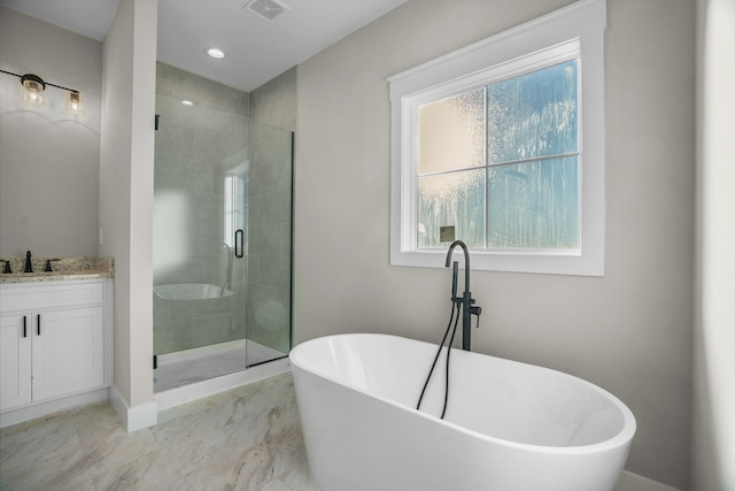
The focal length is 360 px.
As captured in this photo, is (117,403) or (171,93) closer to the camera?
(117,403)

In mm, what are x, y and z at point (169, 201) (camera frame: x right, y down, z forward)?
(-1404, -309, 2553)

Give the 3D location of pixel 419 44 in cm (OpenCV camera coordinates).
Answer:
(33, -127, 227)

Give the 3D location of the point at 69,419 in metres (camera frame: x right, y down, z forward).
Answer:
(-1.81, 1.05, 2.19)

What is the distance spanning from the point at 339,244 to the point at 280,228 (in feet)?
2.16

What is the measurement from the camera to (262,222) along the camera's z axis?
3029mm

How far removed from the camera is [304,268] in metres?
3.05

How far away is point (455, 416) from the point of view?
1746 mm

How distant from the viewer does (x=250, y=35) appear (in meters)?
2.74

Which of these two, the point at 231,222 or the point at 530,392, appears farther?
the point at 231,222

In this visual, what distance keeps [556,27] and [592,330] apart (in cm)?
142

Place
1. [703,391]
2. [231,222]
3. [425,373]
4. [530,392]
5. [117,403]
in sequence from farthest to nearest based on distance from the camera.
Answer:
1. [231,222]
2. [117,403]
3. [425,373]
4. [530,392]
5. [703,391]

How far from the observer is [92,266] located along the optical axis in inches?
107

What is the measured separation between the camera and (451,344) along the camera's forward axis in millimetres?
1907

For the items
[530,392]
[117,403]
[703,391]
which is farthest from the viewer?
[117,403]

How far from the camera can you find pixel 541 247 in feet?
6.08

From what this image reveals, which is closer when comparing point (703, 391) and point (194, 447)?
point (703, 391)

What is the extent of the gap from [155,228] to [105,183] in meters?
0.63

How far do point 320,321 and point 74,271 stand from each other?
1820 millimetres

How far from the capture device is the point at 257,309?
121 inches

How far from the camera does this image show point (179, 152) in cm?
262

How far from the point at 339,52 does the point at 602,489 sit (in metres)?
2.95

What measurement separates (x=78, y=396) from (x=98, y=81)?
231 centimetres
